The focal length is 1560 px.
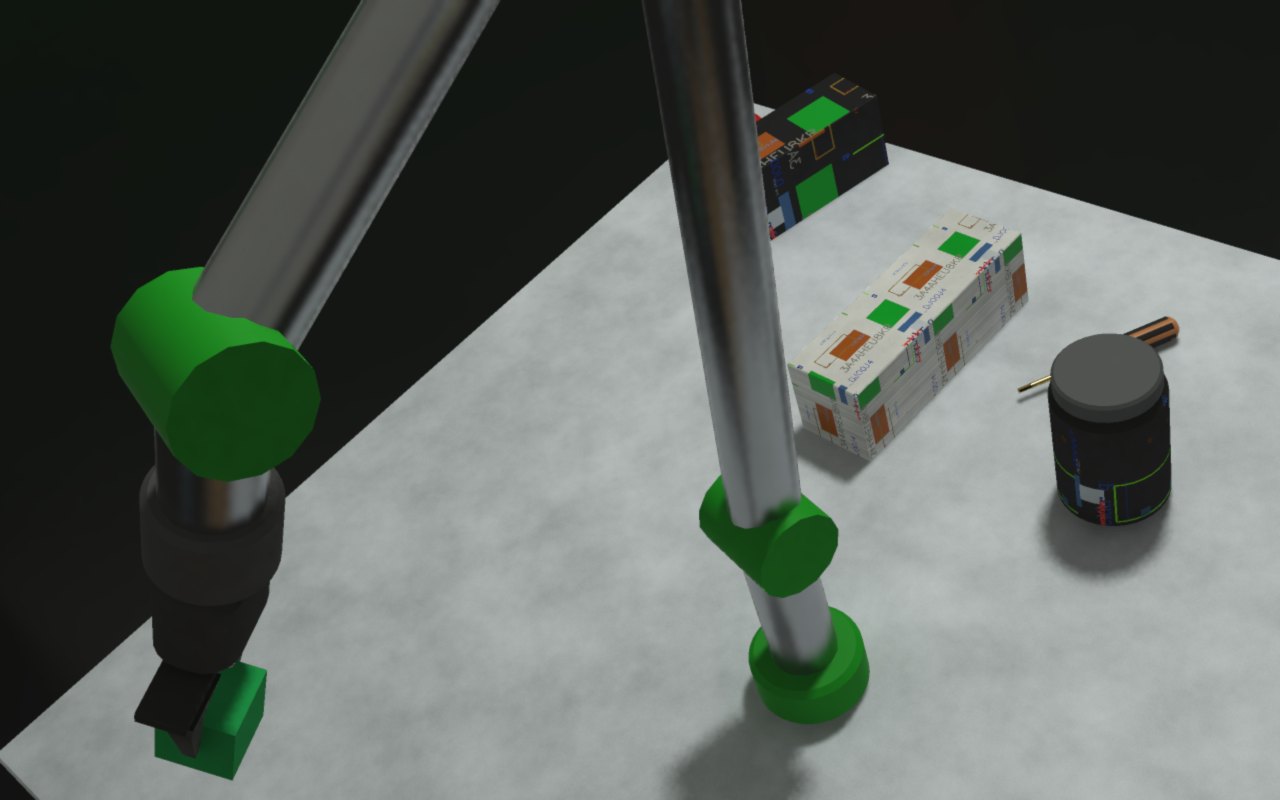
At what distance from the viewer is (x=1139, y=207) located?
7.053 ft

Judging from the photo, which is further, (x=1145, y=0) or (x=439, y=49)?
(x=1145, y=0)

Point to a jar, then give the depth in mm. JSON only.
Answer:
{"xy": [1110, 429], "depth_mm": 969}

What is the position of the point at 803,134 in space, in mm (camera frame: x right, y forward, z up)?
(137, 1307, 223)

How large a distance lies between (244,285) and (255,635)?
669 millimetres

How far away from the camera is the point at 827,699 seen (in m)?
0.969

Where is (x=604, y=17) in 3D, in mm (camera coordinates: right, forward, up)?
(-66, 2877, 707)

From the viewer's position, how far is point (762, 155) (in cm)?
130.1

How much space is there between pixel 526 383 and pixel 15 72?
250.1 cm

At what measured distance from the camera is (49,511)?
7.495 ft

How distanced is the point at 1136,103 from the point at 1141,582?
4.860 feet

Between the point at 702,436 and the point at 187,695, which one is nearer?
the point at 187,695

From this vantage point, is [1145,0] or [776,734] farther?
[1145,0]

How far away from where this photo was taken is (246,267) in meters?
0.552

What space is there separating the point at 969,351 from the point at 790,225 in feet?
0.772

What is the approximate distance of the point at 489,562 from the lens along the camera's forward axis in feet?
3.799

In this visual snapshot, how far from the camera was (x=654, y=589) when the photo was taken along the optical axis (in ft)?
3.608

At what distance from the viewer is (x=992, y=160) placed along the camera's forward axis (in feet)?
7.552
